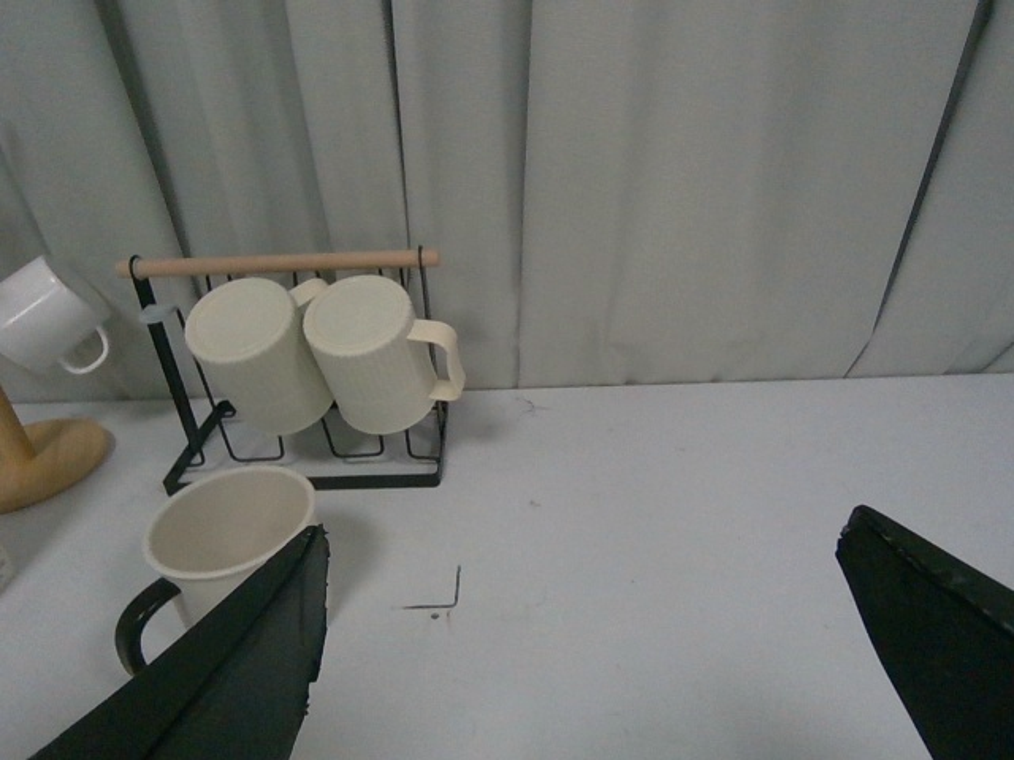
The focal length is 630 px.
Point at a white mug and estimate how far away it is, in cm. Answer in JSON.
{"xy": [368, 339], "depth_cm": 41.4}
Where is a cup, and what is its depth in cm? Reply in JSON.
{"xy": [43, 317], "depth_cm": 46.9}
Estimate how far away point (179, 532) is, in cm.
36.6
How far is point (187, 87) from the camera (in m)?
0.479
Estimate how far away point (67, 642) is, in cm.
39.3
